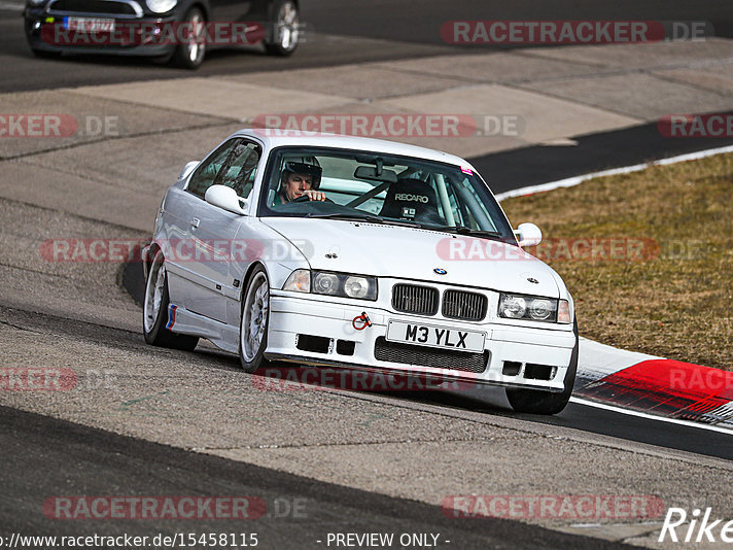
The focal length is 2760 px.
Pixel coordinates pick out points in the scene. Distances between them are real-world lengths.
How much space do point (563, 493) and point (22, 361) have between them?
3975 millimetres

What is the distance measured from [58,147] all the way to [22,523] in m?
24.9

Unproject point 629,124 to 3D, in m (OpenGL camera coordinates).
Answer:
(4.47, 2.57, -46.94)

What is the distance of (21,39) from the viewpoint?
4935 centimetres

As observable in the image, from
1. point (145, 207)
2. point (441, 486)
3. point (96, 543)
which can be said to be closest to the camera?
point (96, 543)

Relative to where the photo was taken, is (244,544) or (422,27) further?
(422,27)

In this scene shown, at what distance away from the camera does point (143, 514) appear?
10.7 metres

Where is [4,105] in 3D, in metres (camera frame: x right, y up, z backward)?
(-4.90, 2.29, -37.44)

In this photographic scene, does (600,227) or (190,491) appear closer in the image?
(190,491)

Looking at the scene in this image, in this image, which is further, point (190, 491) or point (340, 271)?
point (340, 271)

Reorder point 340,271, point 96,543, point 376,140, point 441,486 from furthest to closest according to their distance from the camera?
point 376,140, point 340,271, point 441,486, point 96,543

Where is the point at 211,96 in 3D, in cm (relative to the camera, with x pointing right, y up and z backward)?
(-237, 273, -4217)

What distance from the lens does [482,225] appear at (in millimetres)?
18293

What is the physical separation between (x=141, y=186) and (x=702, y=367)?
1386 cm

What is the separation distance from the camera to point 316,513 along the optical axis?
11.0 metres

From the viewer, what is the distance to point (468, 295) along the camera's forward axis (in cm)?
1587

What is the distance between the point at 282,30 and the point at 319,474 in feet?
126

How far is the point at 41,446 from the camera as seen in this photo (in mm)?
12165

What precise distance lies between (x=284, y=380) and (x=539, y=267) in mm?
2115

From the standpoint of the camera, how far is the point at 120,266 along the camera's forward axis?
88.2 feet

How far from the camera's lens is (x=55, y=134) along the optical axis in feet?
118

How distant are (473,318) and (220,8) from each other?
29787 mm

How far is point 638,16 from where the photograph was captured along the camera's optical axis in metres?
70.1
